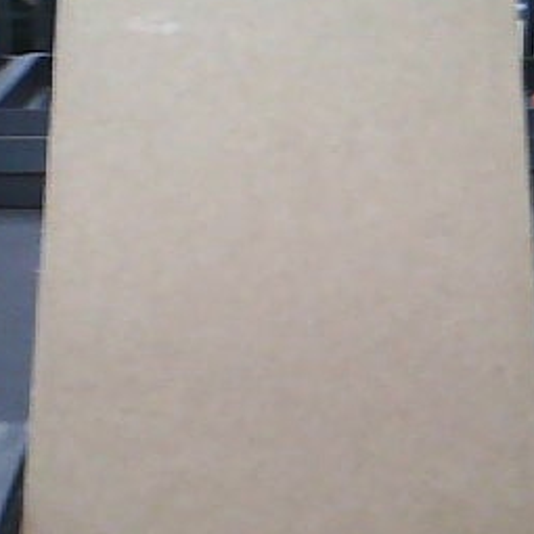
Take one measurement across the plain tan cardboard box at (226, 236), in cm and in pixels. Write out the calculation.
Physical span ≈ 4.4 cm
Opposite edges: (42, 236), (532, 236)
Span in pixels = 532 − 42 = 490 px
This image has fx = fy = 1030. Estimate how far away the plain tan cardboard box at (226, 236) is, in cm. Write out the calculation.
Distance from the camera = focal length × physical span ÷ span in pixels = 1030 × 4.4 ÷ 490 = 9.2 cm
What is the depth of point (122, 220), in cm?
9.3
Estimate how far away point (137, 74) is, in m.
0.10
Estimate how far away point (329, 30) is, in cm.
9.5
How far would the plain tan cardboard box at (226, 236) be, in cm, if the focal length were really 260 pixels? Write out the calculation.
Distance from the camera = focal length × physical span ÷ span in pixels = 260 × 4.4 ÷ 490 = 2.3 cm
